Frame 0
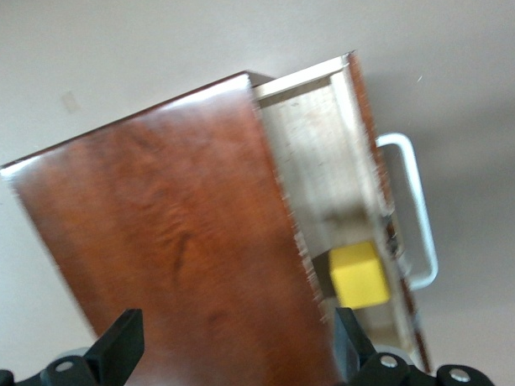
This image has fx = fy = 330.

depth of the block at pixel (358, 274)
12.6in.
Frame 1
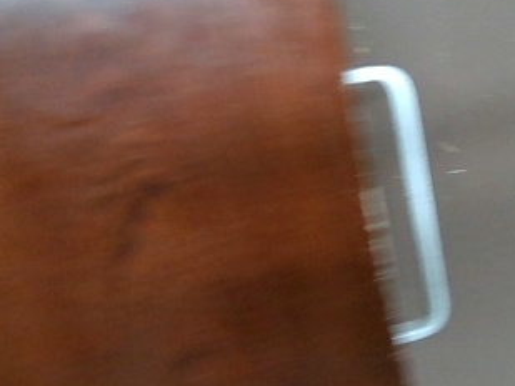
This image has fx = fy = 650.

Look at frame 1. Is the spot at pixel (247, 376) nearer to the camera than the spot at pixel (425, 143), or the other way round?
The spot at pixel (247, 376).
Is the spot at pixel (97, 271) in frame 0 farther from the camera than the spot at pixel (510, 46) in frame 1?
No.
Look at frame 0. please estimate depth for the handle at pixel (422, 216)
18.4in.
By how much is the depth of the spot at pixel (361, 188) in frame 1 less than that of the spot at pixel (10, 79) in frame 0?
8.3in.
